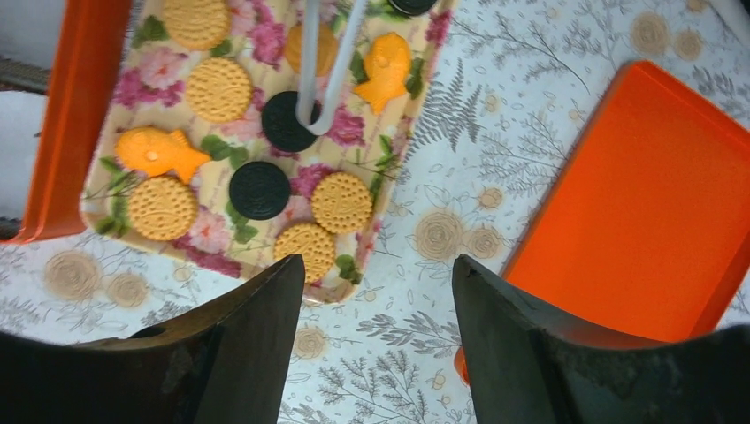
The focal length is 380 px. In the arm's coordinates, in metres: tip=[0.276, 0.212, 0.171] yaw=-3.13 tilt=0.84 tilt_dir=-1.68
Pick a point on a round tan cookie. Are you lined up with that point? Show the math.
Round tan cookie: pixel (342, 199)
Going straight down, the gripper lands at: (354, 230)
Offset right in the picture ~ -0.009 m
Offset up in the picture ~ 0.025 m
Picture right, in the arm's axes = (cos(yaw), sin(yaw)) = (cos(-3.13), sin(-3.13)) = (-1.000, -0.012)
Picture up, in the arm's axes = (-sin(yaw), cos(yaw)) = (0.012, -1.000)
Move = offset right * picture right + offset up * picture up = -0.009 * (-1.000, -0.012) + 0.025 * (0.012, -1.000) = (0.009, -0.025) m
Goal = tip + move = (0.276, 0.212) + (0.009, -0.025) = (0.285, 0.187) m
Distance to move = sqrt(0.009**2 + (-0.025)**2) = 0.027 m
Lined up (within 0.02 m)? 0.027 >= 0.02, so no
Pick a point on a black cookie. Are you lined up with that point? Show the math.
Black cookie: pixel (258, 185)
Going straight down, the gripper lands at: (354, 230)
Offset right in the picture ~ -0.072 m
Offset up in the picture ~ 0.037 m
Picture right, in the arm's axes = (cos(yaw), sin(yaw)) = (cos(-3.13), sin(-3.13)) = (-1.000, -0.012)
Picture up, in the arm's axes = (-sin(yaw), cos(yaw)) = (0.012, -1.000)
Move = offset right * picture right + offset up * picture up = -0.072 * (-1.000, -0.012) + 0.037 * (0.012, -1.000) = (0.072, -0.036) m
Goal = tip + move = (0.276, 0.212) + (0.072, -0.036) = (0.348, 0.176) m
Distance to move = sqrt(0.072**2 + (-0.036)**2) = 0.080 m
Lined up (within 0.02 m)? 0.080 >= 0.02, so no
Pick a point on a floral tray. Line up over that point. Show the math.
Floral tray: pixel (227, 242)
Going straight down, the gripper lands at: (354, 230)
Offset right in the picture ~ -0.099 m
Offset up in the picture ~ -0.008 m
Picture right, in the arm's axes = (cos(yaw), sin(yaw)) = (cos(-3.13), sin(-3.13)) = (-1.000, -0.012)
Picture up, in the arm's axes = (-sin(yaw), cos(yaw)) = (0.012, -1.000)
Move = offset right * picture right + offset up * picture up = -0.099 * (-1.000, -0.012) + (-0.008) * (0.012, -1.000) = (0.099, 0.009) m
Goal = tip + move = (0.276, 0.212) + (0.099, 0.009) = (0.375, 0.221) m
Distance to move = sqrt(0.099**2 + 0.009**2) = 0.099 m
Lined up before the move (within 0.02 m)? 0.099 >= 0.02, so no
